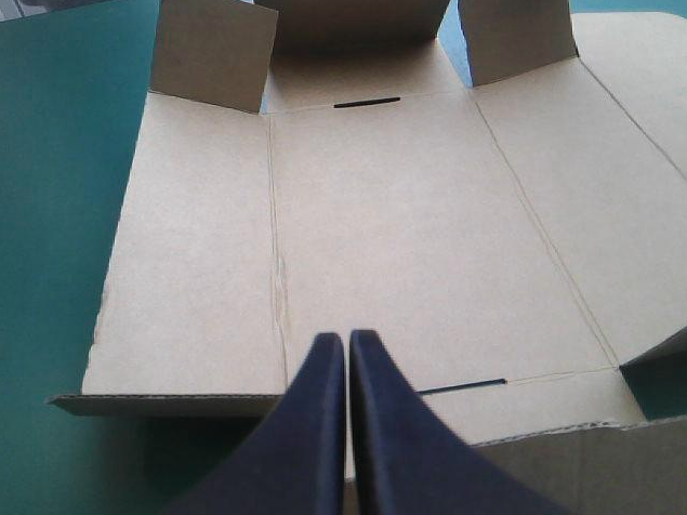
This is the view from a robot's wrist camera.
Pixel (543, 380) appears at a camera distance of 289 millimeters.
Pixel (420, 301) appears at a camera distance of 327 millimeters.
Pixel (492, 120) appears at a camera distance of 445 millimeters.
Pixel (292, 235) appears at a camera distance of 371 millimeters.
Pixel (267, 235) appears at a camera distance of 373 millimeters.
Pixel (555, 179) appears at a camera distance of 392 millimeters.
